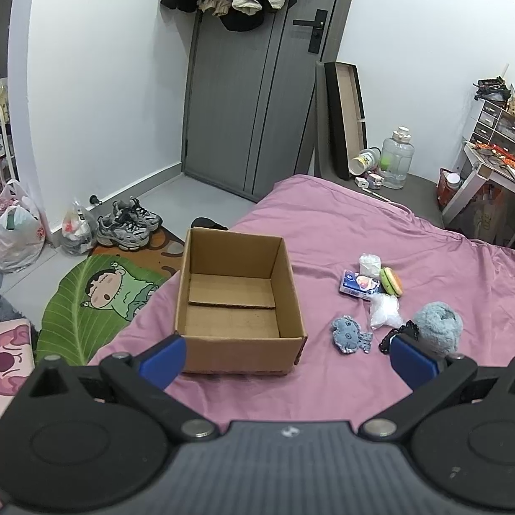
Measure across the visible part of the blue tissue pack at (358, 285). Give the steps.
Actual size ~ 7.3 cm
Opposite edges: (341, 280), (378, 291)
Size in the image = sqrt((378 - 341)**2 + (291 - 280)**2) = 39 px
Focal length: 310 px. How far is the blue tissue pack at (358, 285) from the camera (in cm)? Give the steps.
Depth = focal length * actual size / size in the image = 310 * 7.3 / 39 = 58.0 cm
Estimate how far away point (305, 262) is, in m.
0.612
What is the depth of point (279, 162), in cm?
152.7
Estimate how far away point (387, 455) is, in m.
0.050
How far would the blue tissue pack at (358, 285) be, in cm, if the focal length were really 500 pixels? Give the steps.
Depth = focal length * actual size / size in the image = 500 * 7.3 / 39 = 93.6 cm
